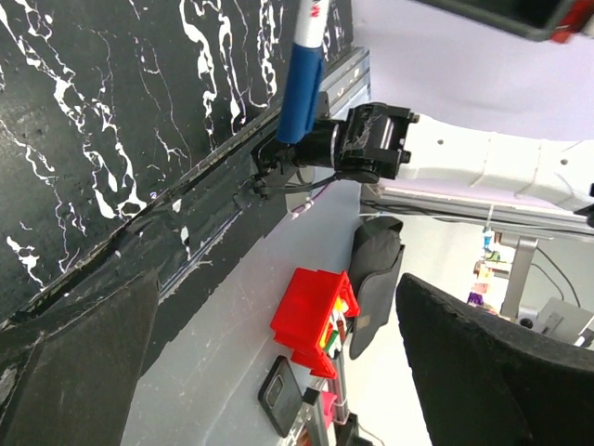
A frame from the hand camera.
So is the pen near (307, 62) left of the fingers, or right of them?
right
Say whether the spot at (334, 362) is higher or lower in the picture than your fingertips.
lower
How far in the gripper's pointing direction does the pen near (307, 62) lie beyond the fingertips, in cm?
6.1 centimetres
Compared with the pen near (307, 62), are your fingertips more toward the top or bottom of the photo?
bottom
